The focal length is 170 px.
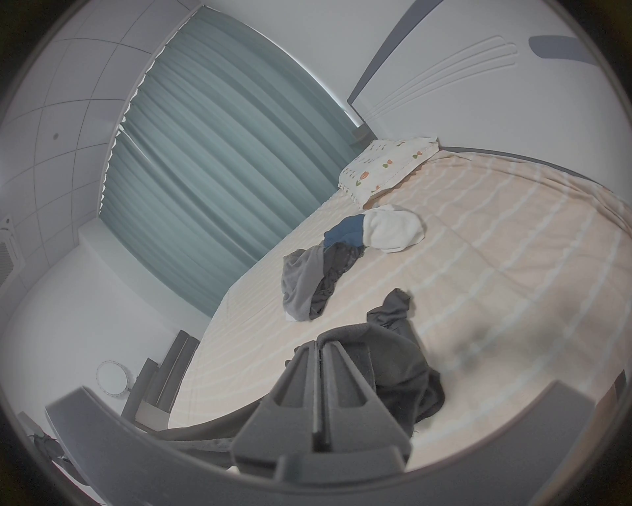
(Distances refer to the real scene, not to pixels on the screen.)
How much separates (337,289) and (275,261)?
0.74 m

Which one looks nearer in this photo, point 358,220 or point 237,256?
point 358,220

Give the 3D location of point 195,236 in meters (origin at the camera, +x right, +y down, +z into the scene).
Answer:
(-1.437, -0.198, 1.779)

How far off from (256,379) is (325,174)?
1547mm

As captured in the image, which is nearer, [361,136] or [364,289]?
[364,289]

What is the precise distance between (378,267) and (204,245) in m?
2.08

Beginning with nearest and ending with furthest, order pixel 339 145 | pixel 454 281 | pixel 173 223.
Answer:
pixel 454 281 → pixel 339 145 → pixel 173 223

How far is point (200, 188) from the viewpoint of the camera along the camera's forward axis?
1.50 m

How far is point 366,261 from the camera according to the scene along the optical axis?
1.571 ft

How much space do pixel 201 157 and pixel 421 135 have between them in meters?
1.80

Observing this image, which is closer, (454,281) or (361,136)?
(454,281)

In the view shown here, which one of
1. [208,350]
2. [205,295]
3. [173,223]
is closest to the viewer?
[208,350]

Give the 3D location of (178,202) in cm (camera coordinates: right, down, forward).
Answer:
(-153.3, -57.0, 155.4)

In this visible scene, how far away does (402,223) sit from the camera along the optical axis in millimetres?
379

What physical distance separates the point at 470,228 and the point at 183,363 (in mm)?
3158

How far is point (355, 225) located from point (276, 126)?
1357mm

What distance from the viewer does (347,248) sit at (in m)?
0.51

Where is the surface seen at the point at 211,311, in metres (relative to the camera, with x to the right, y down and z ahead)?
(-1.731, 0.971, 2.480)

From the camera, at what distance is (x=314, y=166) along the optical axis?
1.44 metres

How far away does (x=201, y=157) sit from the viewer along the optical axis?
1334 mm

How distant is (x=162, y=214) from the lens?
5.300ft

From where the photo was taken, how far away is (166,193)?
4.882 feet

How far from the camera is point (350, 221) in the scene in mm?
485
